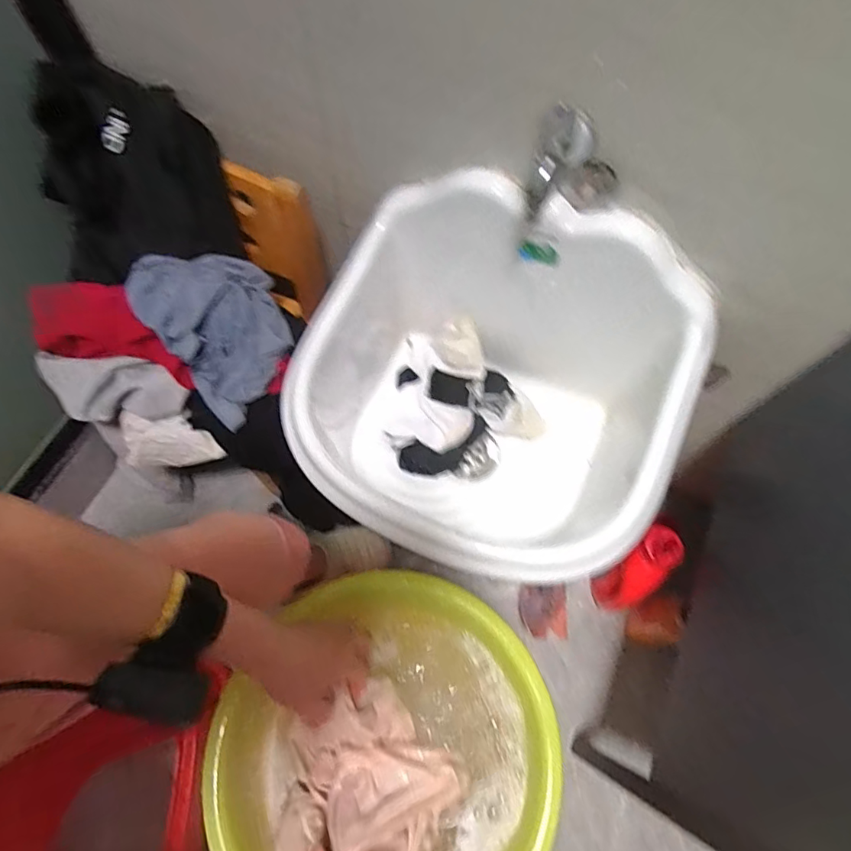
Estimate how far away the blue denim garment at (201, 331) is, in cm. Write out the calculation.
Edge pixels: (147, 255), (259, 398)
True span ≈ 24.4 cm
Apparent span = √((259 − 147)² + (398 − 255)²) = 182 px
Focal length ≈ 520 px
Depth = focal length × true span ÷ apparent span = 520 × 24.4 ÷ 182 = 69.7 cm
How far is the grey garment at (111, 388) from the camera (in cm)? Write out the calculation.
Edge pixels: (44, 383), (189, 393)
True span ≈ 19.7 cm
Apparent span = √((189 − 44)² + (393 − 383)²) = 145 px
Depth = focal length × true span ÷ apparent span = 520 × 19.7 ÷ 145 = 70.6 cm
